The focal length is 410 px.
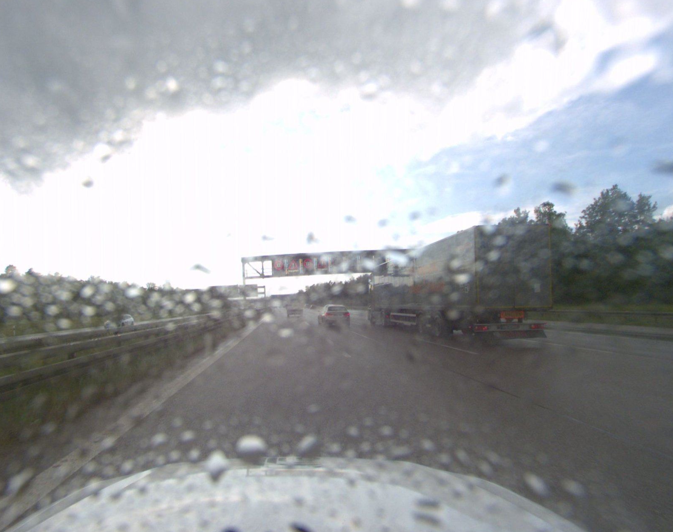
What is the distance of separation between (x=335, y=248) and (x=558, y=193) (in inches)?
1618

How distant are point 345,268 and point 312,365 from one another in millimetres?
44303

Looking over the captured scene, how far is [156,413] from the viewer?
5459 millimetres

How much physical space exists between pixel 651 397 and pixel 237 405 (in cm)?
629

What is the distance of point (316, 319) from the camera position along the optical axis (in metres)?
25.6

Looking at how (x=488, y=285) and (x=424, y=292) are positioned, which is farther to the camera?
(x=424, y=292)

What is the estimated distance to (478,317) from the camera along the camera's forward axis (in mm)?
13293

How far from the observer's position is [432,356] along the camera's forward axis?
11.4m

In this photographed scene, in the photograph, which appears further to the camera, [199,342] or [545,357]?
[199,342]

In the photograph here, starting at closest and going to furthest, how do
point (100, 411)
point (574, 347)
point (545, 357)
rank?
1. point (100, 411)
2. point (545, 357)
3. point (574, 347)

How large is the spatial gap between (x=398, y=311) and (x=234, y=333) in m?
9.31

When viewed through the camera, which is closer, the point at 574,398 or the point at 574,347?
the point at 574,398

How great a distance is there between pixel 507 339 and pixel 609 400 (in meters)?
6.78

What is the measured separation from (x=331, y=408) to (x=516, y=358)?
6.97 metres

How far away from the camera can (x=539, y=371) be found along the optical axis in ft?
29.6

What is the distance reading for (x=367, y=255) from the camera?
179 ft

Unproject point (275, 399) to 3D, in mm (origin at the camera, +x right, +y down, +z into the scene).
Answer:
(-972, 2064, 6190)

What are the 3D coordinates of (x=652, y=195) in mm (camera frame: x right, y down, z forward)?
(30531, -6629, 45640)

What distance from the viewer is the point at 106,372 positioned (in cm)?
692

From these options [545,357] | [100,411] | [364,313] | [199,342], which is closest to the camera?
[100,411]

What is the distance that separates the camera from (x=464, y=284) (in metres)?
13.3

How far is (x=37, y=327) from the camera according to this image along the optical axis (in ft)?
177

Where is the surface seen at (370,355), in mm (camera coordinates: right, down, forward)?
(922, 2564, 11888)
